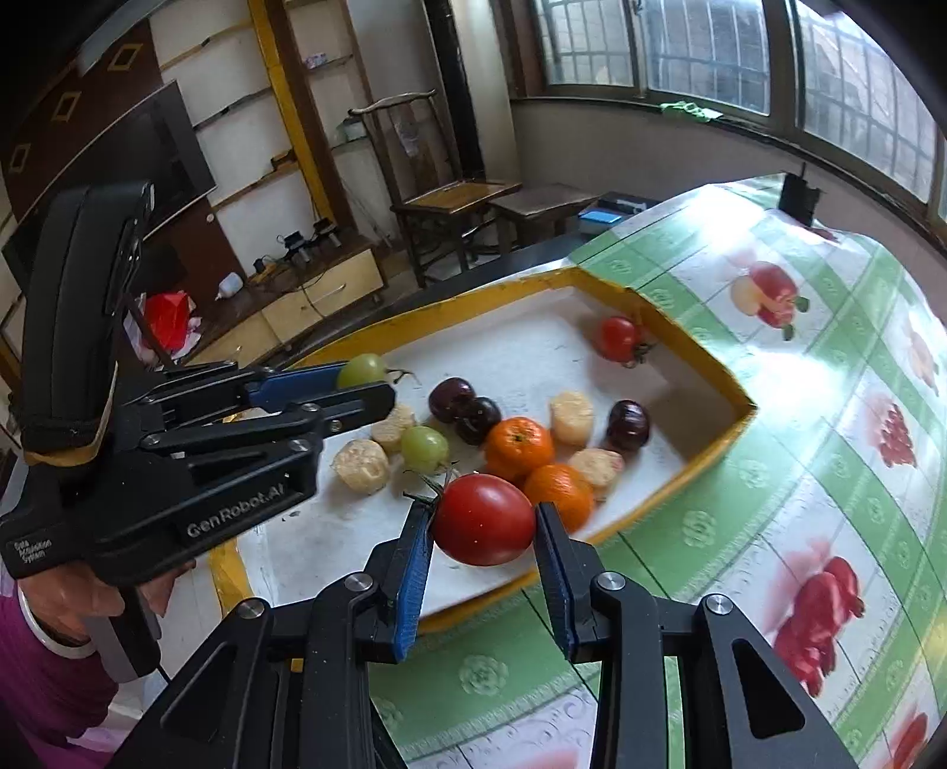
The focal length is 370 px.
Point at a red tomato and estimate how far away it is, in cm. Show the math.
Pixel: (484, 519)
Opposite edges: (436, 510), (534, 531)
Span in the image = √((534 − 436)² + (531 − 510)²) = 100 px
True span ≈ 3.0 cm
Distance from the camera = focal length × true span ÷ span in the image = 370 × 3.0 ÷ 100 = 11.1 cm
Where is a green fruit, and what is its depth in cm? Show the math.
Pixel: (425, 448)
Opposite edges: (400, 450), (450, 450)
Span in the image = 450 − 400 = 50 px
True span ≈ 2.8 cm
Distance from the camera = focal length × true span ÷ span in the image = 370 × 2.8 ÷ 50 = 20.7 cm
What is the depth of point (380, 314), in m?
0.335
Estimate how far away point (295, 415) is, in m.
0.121
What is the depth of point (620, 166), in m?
1.212
